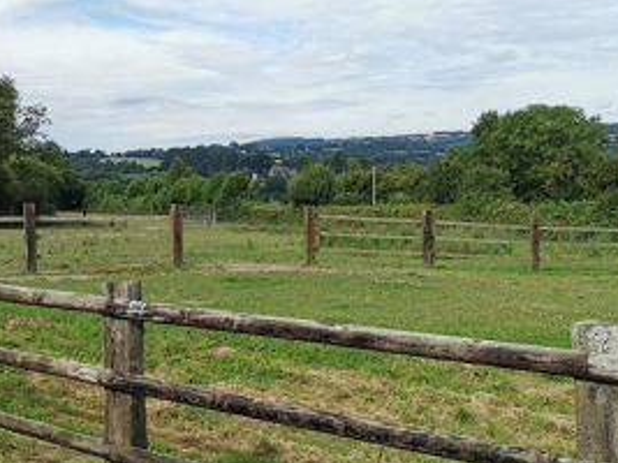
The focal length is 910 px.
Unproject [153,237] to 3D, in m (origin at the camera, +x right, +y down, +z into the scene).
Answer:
(-3.90, 0.17, 22.86)

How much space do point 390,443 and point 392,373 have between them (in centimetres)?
420

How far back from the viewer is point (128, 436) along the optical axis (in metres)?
4.71

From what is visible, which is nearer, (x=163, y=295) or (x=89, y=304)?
(x=89, y=304)

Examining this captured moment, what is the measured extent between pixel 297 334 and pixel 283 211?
132 feet

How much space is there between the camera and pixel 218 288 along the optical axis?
15.7m

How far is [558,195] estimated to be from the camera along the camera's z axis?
7633 cm

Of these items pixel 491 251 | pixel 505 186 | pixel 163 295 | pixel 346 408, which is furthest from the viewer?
pixel 505 186

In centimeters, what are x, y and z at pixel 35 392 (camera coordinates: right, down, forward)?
(-225, 135, 740)

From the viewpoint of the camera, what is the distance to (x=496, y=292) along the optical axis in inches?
657

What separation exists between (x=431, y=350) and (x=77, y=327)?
6.96m

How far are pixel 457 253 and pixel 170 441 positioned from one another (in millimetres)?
23341

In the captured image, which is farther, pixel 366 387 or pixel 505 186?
pixel 505 186

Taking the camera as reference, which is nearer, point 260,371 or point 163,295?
point 260,371

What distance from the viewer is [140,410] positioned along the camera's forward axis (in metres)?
4.76

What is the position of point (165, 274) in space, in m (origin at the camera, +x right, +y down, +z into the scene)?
(-2.96, 0.90, 18.76)

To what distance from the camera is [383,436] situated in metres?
3.90

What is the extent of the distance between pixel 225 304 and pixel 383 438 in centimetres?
935

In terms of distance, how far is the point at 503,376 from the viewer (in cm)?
823

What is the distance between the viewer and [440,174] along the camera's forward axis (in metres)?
70.3

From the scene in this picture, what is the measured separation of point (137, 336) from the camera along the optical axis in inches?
185

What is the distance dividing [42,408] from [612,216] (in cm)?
3385

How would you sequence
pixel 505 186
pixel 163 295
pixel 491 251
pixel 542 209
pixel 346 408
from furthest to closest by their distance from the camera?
pixel 505 186 > pixel 542 209 > pixel 491 251 > pixel 163 295 > pixel 346 408
